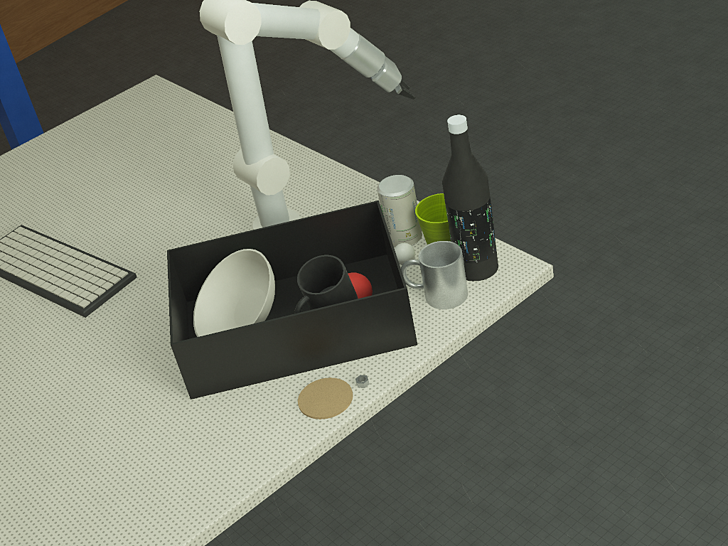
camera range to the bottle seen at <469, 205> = 6.0 feet
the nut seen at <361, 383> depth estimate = 5.7 feet
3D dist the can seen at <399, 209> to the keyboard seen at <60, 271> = 2.2 feet
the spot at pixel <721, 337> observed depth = 9.3 feet
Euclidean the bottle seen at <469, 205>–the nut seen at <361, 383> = 1.1 feet
